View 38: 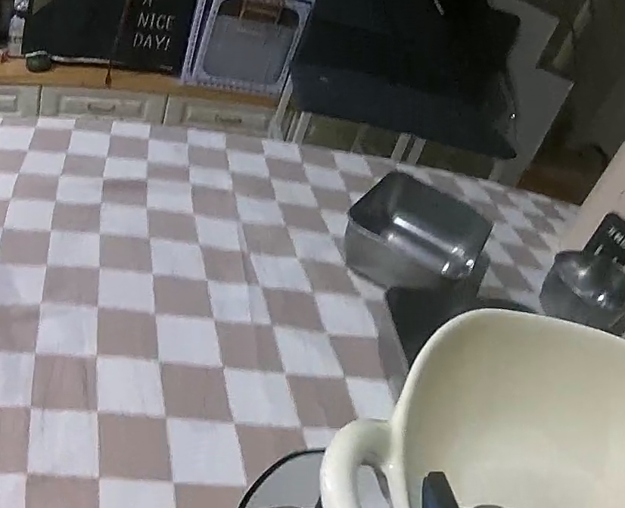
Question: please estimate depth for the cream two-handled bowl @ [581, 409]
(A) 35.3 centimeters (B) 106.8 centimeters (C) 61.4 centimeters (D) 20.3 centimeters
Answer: D

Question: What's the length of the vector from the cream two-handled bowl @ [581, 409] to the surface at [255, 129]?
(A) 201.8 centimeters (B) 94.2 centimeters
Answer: A

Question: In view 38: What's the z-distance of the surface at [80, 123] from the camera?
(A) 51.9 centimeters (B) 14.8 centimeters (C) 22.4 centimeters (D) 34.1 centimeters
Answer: A

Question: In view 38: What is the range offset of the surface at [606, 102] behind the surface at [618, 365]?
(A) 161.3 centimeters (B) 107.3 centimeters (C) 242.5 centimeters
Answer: C

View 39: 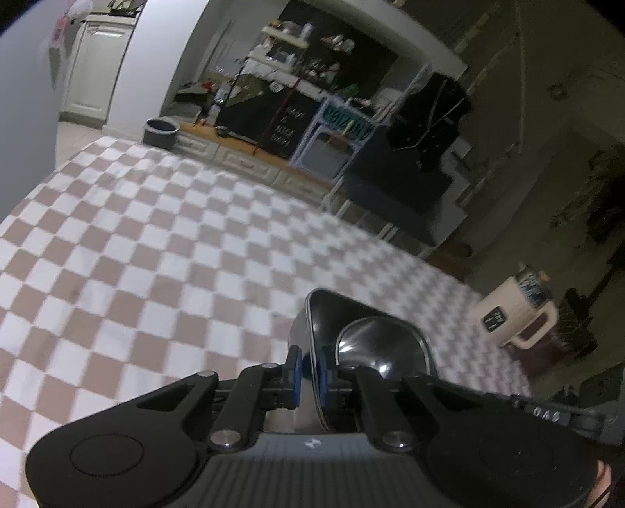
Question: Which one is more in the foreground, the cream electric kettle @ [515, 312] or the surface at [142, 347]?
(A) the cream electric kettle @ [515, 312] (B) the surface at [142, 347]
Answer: B

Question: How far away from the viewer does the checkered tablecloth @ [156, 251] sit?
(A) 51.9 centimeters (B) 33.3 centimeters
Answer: B

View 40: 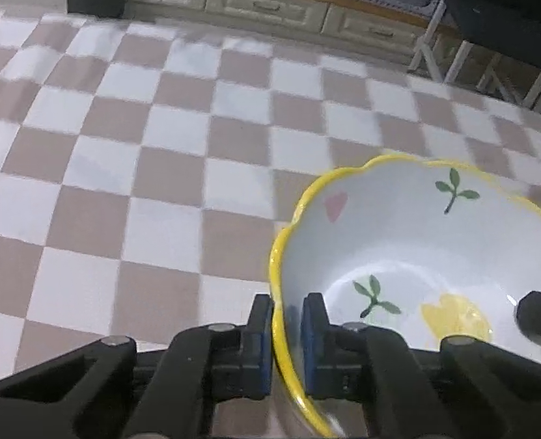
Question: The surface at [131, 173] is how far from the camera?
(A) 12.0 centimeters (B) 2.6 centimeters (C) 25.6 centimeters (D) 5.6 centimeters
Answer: C

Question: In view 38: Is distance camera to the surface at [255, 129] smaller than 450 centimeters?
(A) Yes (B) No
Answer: A

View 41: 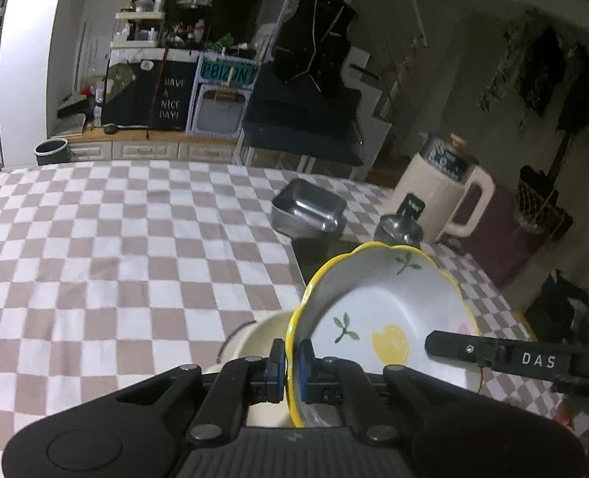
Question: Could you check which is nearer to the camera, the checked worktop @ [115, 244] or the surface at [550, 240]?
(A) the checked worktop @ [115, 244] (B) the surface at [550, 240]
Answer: A

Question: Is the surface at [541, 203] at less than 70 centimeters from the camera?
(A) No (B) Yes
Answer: A

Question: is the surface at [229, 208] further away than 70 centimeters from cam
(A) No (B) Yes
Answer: A

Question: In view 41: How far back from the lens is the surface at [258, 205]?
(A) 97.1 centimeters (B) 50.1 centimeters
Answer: B

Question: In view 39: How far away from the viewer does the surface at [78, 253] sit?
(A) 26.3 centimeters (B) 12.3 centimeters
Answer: A

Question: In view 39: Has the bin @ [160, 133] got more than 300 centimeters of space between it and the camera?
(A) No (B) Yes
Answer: A

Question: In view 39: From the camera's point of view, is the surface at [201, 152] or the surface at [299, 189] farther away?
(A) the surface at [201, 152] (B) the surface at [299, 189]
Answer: B

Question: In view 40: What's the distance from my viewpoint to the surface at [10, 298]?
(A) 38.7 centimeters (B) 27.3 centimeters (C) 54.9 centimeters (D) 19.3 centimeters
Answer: D

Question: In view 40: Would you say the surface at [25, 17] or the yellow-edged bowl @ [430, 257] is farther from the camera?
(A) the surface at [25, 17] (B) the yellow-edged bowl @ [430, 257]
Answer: A

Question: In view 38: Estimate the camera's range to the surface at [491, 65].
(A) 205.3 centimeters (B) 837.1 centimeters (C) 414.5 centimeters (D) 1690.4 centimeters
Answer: A

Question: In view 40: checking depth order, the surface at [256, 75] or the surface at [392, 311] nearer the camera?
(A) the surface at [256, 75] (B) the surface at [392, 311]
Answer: B

